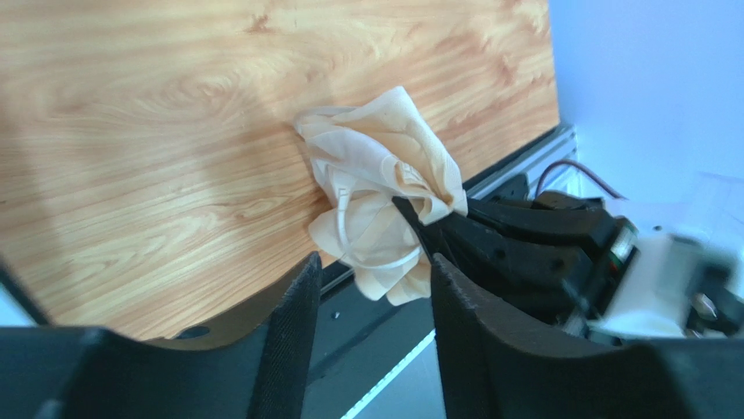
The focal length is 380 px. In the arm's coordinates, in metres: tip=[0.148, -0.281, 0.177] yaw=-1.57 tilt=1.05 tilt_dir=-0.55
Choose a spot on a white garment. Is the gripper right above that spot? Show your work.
White garment: at (381, 159)
Spot straight below the gripper: (219, 229)
Offset right in the picture ≈ 0.054 m
Offset up in the picture ≈ 0.048 m
Picture right, in the arm's axes = (cos(yaw), sin(yaw)) = (cos(-1.57), sin(-1.57)) = (0.001, -1.000)
Picture up, in the arm's axes = (-sin(yaw), cos(yaw)) = (1.000, 0.001)
Move = offset right × picture right + offset up × picture up = 0.054 × (0.001, -1.000) + 0.048 × (1.000, 0.001) = (0.048, -0.054) m
Target = tip + move = (0.148, -0.281) + (0.048, -0.054) = (0.196, -0.335) m
Length of the move = √(0.048² + (-0.054)²) = 0.072 m
Lined up (within 0.02 m)? 0.072 ≥ 0.02, so no
